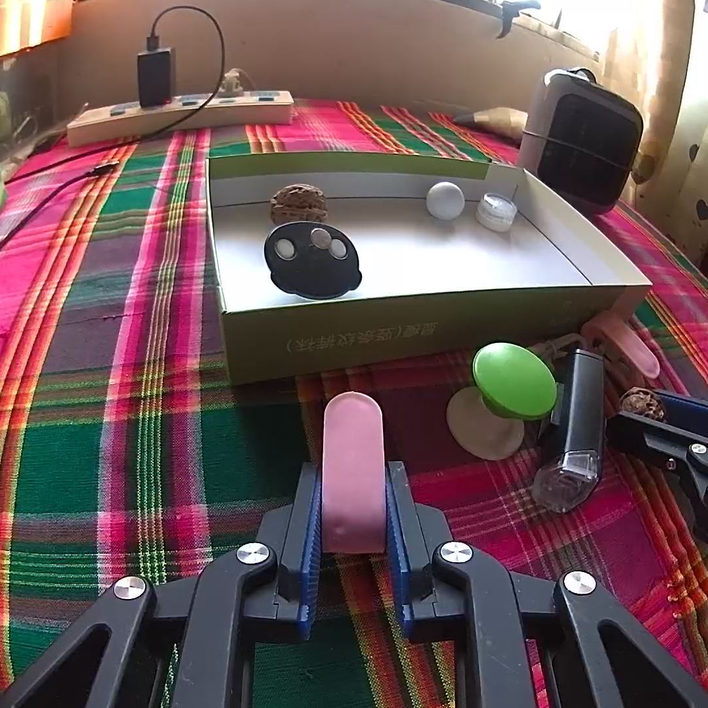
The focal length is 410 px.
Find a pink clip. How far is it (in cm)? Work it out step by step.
Pixel: (352, 436)
Edge pixels: (321, 472), (385, 472)
Span in pixels = 385 - 321 = 64 px
Actual span ~ 1.7 cm
Distance = focal length * actual span / span in pixels = 410 * 1.7 / 64 = 10.9 cm
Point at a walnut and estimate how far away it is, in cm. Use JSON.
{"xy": [301, 202], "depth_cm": 19.8}
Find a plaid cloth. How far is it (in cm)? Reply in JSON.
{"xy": [60, 436], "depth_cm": 12.2}
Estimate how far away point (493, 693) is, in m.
0.042
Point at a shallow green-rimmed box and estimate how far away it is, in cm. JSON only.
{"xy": [429, 300], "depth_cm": 14.2}
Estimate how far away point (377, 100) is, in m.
0.530
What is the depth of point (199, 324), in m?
0.166
